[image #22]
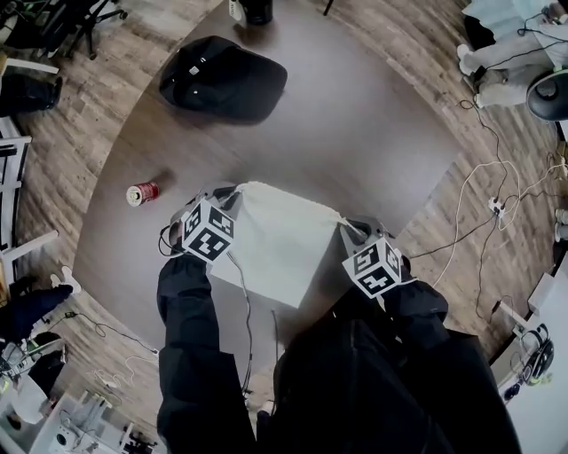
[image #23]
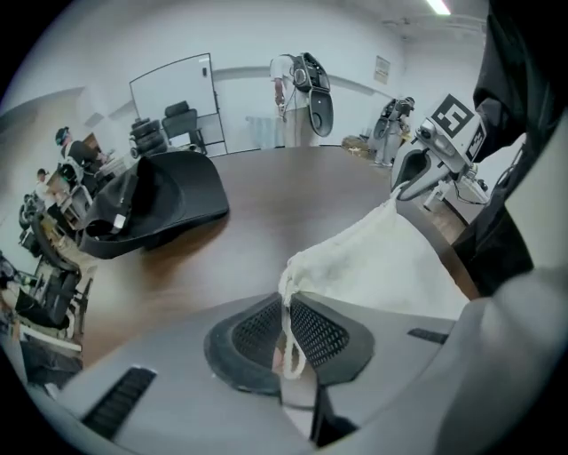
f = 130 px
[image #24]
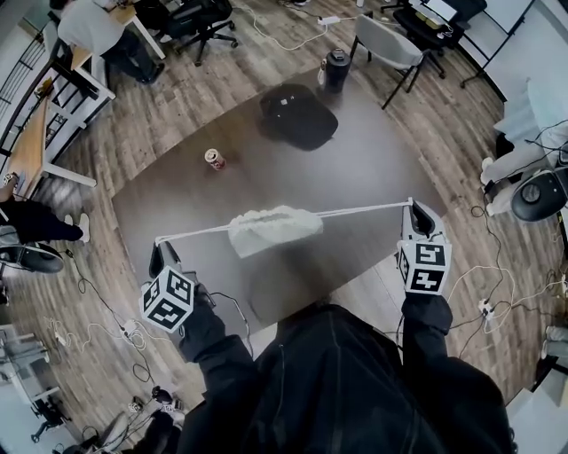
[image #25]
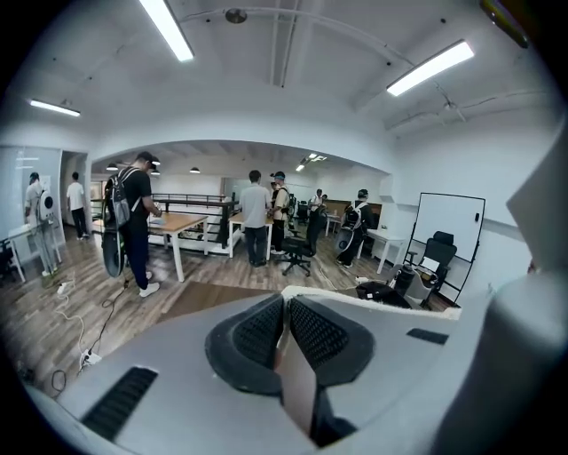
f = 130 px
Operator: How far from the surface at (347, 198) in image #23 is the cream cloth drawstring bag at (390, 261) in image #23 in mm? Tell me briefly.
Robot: Roughly 167 mm.
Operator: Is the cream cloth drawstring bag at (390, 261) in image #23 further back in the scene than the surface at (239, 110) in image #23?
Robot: no
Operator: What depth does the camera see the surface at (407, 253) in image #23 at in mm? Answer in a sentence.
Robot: That's 148 mm.
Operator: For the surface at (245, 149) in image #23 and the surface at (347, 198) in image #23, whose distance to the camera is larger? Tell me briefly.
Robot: Probably the surface at (245, 149) in image #23.
